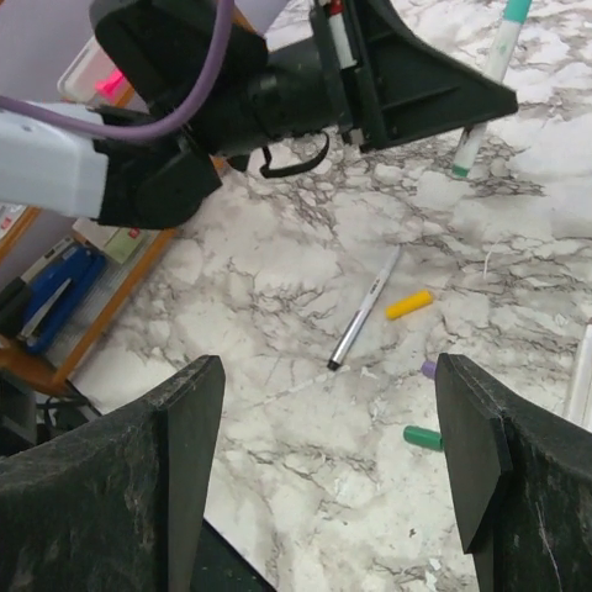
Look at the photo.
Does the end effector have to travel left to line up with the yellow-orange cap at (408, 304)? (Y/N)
N.
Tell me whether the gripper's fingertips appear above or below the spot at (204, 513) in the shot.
The gripper's fingertips appear above the spot at (204, 513) in the shot.
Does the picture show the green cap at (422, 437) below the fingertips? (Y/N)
Y.
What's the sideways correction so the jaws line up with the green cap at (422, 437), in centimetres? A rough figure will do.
My estimate is 6 cm to the right.
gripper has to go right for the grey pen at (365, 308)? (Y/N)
Y.
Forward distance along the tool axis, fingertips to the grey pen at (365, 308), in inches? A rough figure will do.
8 in.
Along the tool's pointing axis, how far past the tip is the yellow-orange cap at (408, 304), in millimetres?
About 202 mm along the axis.
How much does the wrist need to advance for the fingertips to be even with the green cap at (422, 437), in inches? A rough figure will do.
The green cap at (422, 437) is 4 in ahead.
